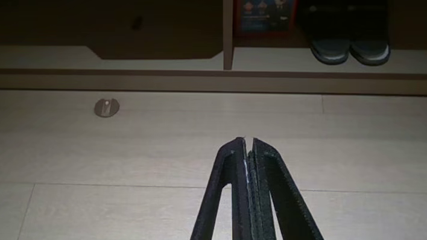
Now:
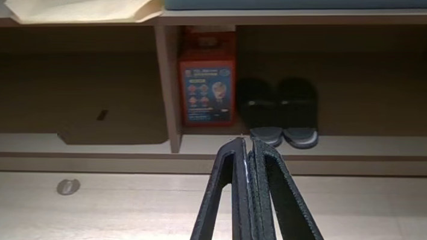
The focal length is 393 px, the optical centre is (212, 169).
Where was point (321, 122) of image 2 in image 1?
[393, 33]
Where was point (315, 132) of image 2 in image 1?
[387, 46]
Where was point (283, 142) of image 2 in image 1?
[350, 58]
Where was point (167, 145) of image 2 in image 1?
[218, 60]
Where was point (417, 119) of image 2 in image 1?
out of view
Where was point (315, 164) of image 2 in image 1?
[384, 83]
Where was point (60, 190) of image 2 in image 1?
[98, 112]
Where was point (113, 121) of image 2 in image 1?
[151, 30]
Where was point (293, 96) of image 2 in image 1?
out of view
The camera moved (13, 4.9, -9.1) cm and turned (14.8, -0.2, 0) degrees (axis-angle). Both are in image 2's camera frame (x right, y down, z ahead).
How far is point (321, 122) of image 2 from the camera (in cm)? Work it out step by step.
Same point in image 1: (393, 33)
Lens distortion: small
Without the rotation = (393, 33) rotated by (-14.8, 0.2, 0) degrees = (385, 139)
Disparity in x = 385 - 321 = 64 px
Pixels from centre = 385 - 212 = 173 px
Depth = (focal length * move right - pixels from centre * move ahead) / disparity = (393 * 13 - 173 * (-9.1)) / 64 = (5109 - (-1574.3)) / 64 = 6683.3 / 64 = 104.4 cm
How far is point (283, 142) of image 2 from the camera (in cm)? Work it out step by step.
Same point in image 1: (350, 58)
Lens distortion: small
Without the rotation = (350, 58) rotated by (-14.8, 0.2, 0) degrees = (346, 162)
Disparity in x = 346 - 283 = 63 px
Pixels from centre = 346 - 212 = 134 px
Depth = (focal length * move right - pixels from centre * move ahead) / disparity = (393 * 13 - 134 * (-9.1)) / 63 = (5109 - (-1219.4)) / 63 = 6328.4 / 63 = 100.5 cm
